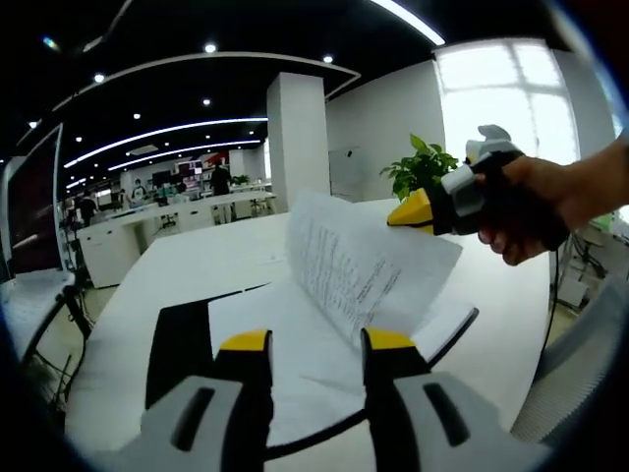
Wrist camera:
In this image, the depth of the spot at (407,228) is roughly 18.2 centimetres.
The camera sees the spot at (320,174) at a depth of 303.3 centimetres.
The image puts the spot at (383,176) at a depth of 292.4 centimetres.
From the viewpoint of this photo, the spot at (329,380) is 18.4 centimetres away.
The distance from the spot at (407,228) to the spot at (260,258) is 43.8 centimetres.
Seen from the camera, the spot at (260,258) lies at a depth of 54.5 centimetres.
The 3D distance between the spot at (329,380) and the spot at (383,176) comes to 309.8 centimetres.
